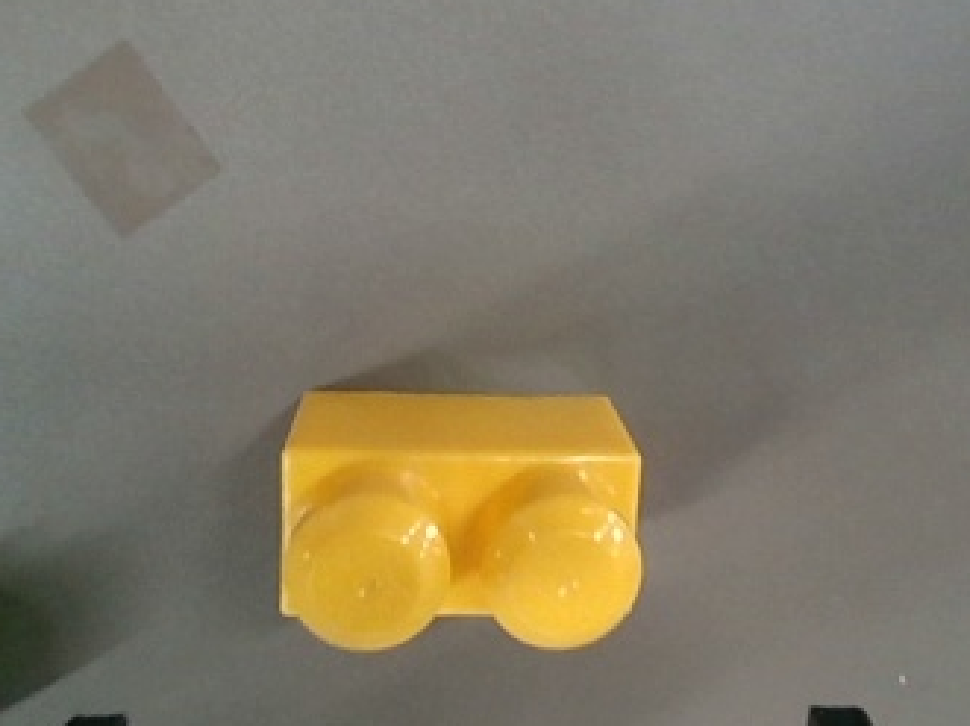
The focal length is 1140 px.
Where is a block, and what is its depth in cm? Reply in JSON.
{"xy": [430, 504], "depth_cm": 19.3}
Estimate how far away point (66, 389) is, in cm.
22.0
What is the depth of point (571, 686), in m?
0.244
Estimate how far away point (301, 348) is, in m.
0.224
